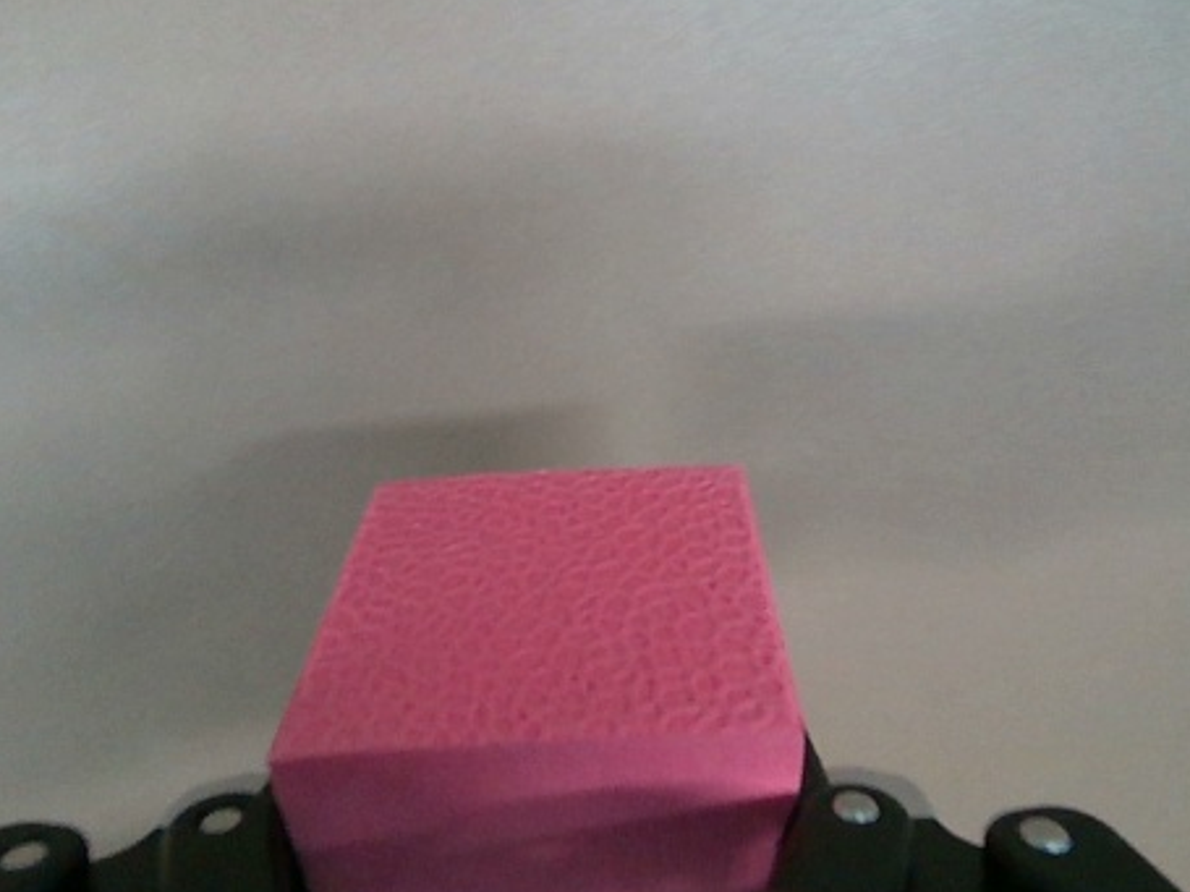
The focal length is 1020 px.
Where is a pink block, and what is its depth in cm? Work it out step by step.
Location: (540, 746)
Edge pixels: (286, 715), (801, 715)
Size in the image = 801 - 286 = 515 px
Physical size: about 5.8 cm
Depth = focal length * physical size / size in the image = 1020 * 5.8 / 515 = 11.5 cm
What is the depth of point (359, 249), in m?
0.237
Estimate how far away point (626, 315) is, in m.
0.243
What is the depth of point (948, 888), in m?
0.106
